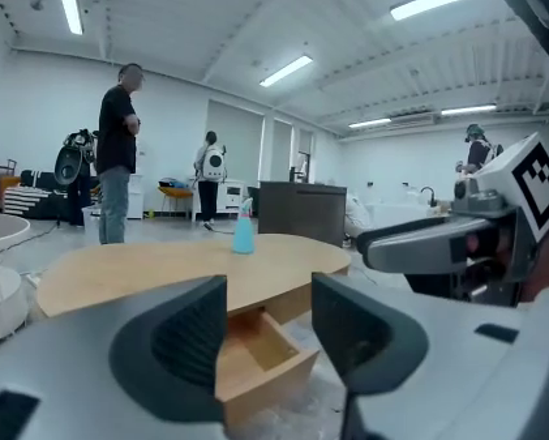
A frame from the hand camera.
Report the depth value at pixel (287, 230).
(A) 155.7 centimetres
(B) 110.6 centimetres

(A)

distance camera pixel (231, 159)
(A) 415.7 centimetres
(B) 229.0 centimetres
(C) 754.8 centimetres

(A)

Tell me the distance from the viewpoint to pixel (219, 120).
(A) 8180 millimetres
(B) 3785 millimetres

(B)

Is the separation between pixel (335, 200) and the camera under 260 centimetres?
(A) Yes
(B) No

(A)

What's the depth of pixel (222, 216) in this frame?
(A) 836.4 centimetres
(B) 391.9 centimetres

(B)

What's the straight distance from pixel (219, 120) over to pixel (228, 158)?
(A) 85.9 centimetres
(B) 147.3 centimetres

(A)

